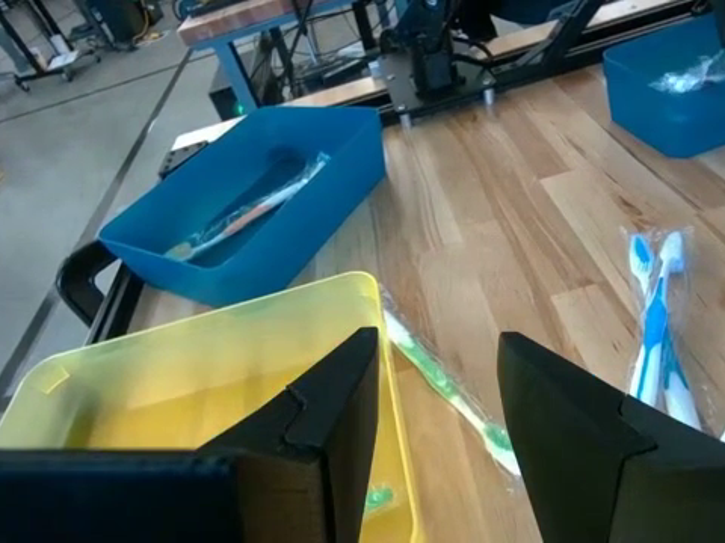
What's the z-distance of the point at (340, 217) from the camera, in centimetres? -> approximately 49 centimetres
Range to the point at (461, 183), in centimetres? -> approximately 49 centimetres
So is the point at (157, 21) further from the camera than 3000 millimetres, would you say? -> yes
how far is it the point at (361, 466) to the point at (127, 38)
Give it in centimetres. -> approximately 630 centimetres
